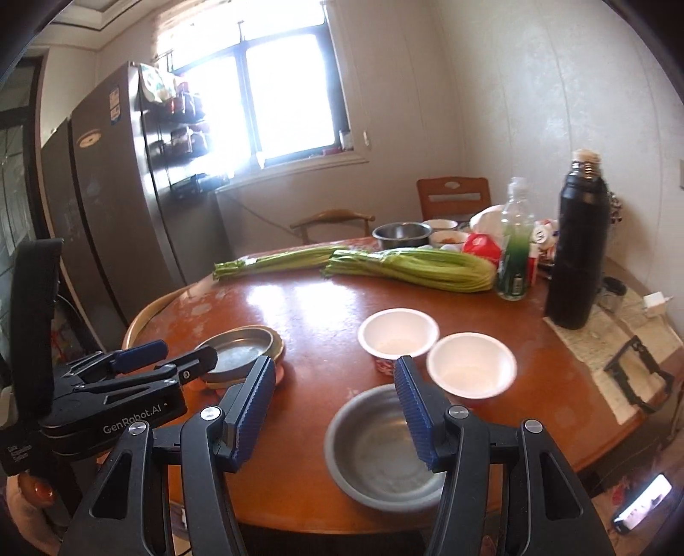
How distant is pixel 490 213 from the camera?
0.496m

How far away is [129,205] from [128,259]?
251 mm

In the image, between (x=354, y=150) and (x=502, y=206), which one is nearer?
(x=502, y=206)

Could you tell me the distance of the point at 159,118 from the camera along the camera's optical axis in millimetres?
785

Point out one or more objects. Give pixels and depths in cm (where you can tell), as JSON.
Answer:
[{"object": "steel pot", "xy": [400, 235]}, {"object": "steel bowl", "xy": [384, 445], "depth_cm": 25.3}]

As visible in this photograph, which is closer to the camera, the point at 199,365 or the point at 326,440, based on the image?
the point at 199,365

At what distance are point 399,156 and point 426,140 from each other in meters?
0.203

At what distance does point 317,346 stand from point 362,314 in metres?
0.111

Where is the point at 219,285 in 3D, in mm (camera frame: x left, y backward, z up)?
(349, -721, 21)

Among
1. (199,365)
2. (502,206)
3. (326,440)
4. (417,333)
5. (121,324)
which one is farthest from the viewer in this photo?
(121,324)

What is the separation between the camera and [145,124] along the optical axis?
0.714 m

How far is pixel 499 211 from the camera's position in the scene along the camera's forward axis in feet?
1.582

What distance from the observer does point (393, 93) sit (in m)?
1.169

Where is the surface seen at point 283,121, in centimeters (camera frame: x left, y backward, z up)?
(33.0, -133.7, 103.8)

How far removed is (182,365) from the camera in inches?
5.77

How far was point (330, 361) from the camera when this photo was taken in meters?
0.393

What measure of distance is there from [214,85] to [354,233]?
136.1cm

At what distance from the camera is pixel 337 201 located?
58.01 inches
